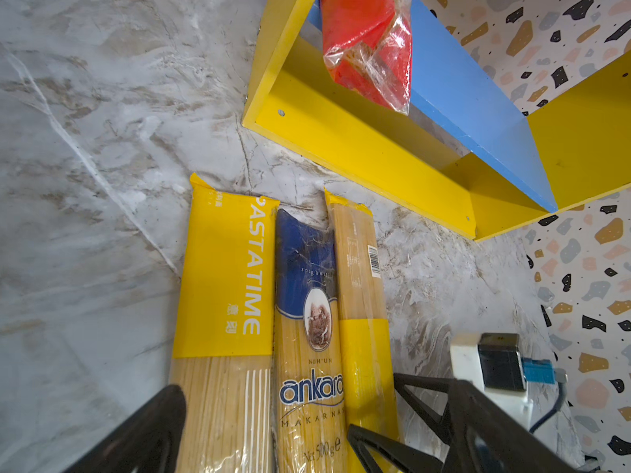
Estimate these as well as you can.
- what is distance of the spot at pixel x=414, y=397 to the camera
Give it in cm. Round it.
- around 29 centimeters
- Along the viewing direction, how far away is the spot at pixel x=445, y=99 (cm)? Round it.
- around 31 centimeters
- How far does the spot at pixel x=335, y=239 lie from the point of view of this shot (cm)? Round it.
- around 31 centimeters
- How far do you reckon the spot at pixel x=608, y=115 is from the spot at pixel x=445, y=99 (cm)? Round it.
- around 33 centimeters
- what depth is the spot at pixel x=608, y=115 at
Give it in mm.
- around 419 millimeters
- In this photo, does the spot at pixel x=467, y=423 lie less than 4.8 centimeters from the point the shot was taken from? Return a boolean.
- false
